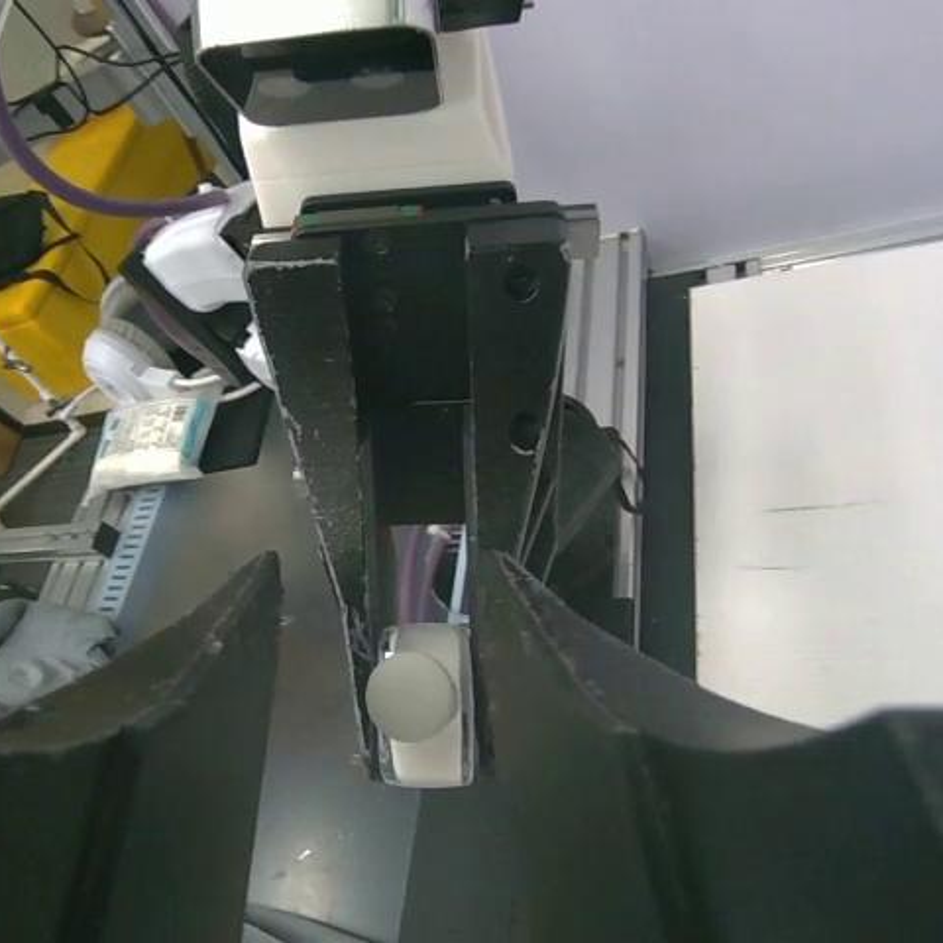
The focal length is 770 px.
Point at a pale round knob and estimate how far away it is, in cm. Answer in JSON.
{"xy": [413, 702], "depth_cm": 13.4}
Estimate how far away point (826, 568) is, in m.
0.455
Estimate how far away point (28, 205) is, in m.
2.312
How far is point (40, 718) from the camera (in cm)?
7.4
